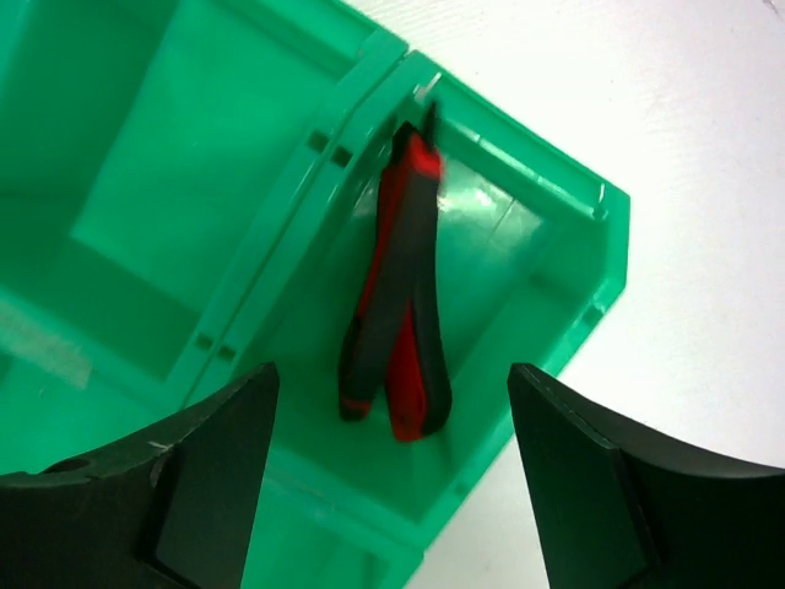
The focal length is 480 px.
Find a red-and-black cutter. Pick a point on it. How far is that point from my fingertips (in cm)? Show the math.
Where the fingertips would meet: at (391, 373), depth: about 14.9 cm
Red-and-black cutter: at (394, 350), depth: about 22.6 cm
Ahead = object depth - fingertip depth = 22.6 - 14.9 = 7.7 cm
Right of the fingertips: about 0.0 cm
Down from the fingertips: about 0.1 cm
Distance = sqrt(ahead^2 + right^2 + down^2) = sqrt(7.7^2 + 0.0^2 + 0.1^2) = 7.7 cm
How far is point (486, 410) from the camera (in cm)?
21.3
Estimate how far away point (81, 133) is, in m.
0.217
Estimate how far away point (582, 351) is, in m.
0.267
